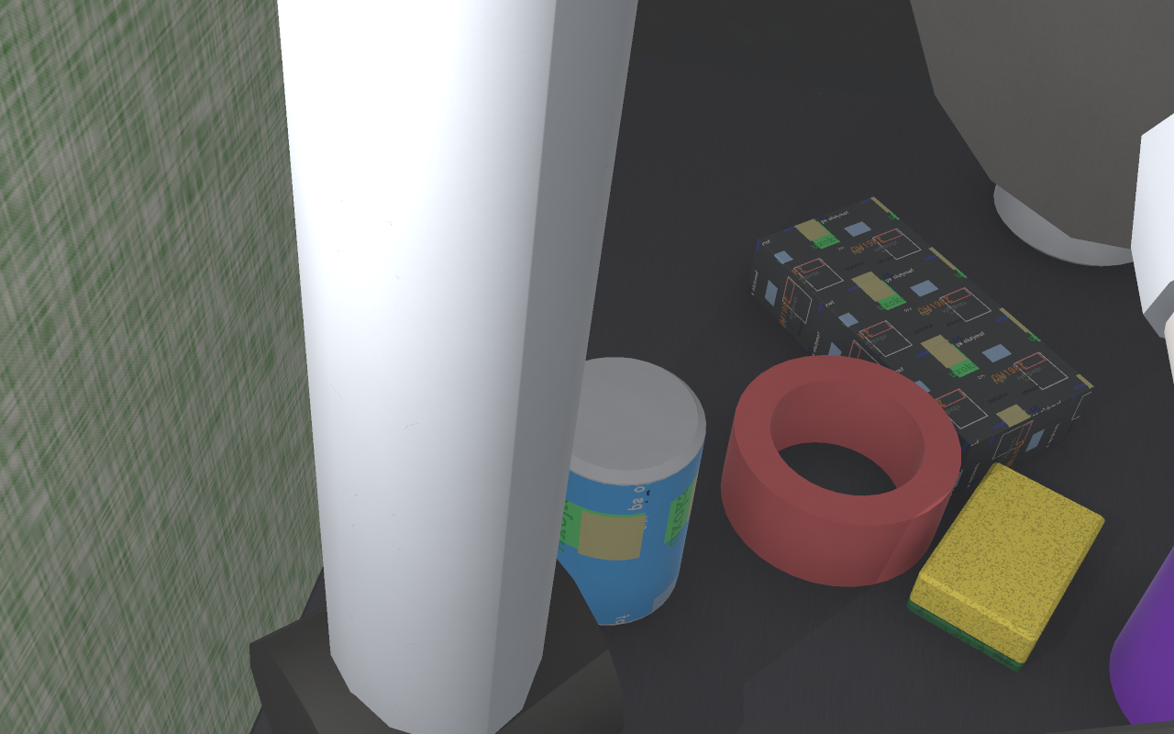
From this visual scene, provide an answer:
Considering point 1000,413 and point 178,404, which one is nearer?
point 1000,413

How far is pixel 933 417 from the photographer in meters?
0.67

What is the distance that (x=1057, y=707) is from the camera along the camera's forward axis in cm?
61.5

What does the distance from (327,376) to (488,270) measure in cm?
6.2

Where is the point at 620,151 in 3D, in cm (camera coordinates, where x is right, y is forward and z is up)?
(2.2, 89.3, 14.2)

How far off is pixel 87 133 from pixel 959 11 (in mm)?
542

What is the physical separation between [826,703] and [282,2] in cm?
44.8

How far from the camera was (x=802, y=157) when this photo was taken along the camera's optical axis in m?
0.90

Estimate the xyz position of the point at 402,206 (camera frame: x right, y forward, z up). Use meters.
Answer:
(-0.037, 0.267, 0.032)

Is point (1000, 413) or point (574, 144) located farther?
point (1000, 413)

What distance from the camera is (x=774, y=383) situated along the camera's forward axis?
682mm

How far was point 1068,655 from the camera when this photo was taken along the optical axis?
0.64 m

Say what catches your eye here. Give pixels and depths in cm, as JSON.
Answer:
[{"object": "box", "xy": [919, 330], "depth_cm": 72.8}]

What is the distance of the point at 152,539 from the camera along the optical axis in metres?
0.87

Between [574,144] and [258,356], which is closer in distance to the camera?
[574,144]

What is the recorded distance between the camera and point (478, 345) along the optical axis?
297mm

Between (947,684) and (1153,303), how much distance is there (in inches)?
16.57

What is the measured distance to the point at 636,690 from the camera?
60.7cm
